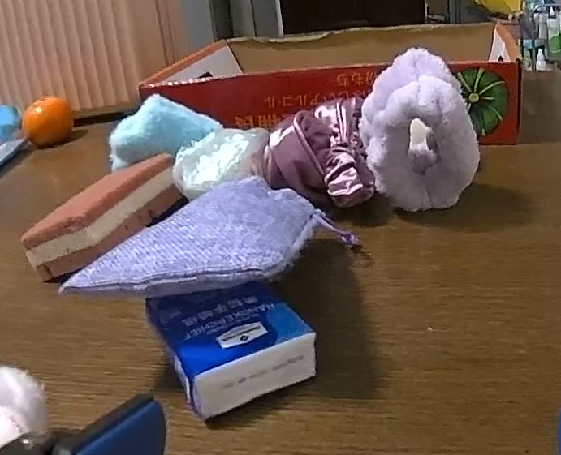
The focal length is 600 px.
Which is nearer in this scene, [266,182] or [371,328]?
[371,328]

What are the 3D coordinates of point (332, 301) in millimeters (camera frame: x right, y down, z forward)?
(26, 37, 301)

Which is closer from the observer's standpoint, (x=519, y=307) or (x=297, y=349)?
(x=297, y=349)

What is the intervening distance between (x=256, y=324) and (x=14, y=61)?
634 millimetres

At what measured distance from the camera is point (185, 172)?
0.375m

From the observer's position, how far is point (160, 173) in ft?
1.277

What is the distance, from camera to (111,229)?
343 millimetres

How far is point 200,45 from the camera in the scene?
11.568 ft

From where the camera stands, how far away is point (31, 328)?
321mm

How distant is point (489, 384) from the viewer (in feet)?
0.746

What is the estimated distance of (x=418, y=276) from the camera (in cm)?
30.8

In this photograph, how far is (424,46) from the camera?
25.76 inches

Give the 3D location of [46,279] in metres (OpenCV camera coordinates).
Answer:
(-0.151, 0.031, 0.367)

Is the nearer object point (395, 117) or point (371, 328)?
point (371, 328)

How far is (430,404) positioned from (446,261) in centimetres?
11.0

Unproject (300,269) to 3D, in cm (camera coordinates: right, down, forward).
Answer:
(1.1, 2.3, 33.3)

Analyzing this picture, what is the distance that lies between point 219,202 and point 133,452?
173mm

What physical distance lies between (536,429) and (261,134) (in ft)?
0.830

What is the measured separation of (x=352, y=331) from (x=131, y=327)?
11.5 cm

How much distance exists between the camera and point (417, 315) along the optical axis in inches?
10.94

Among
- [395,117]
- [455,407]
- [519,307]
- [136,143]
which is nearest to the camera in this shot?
[455,407]

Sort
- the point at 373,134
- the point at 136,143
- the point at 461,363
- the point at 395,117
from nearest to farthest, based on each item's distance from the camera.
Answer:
the point at 461,363 < the point at 395,117 < the point at 373,134 < the point at 136,143

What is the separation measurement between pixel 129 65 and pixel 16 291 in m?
0.398
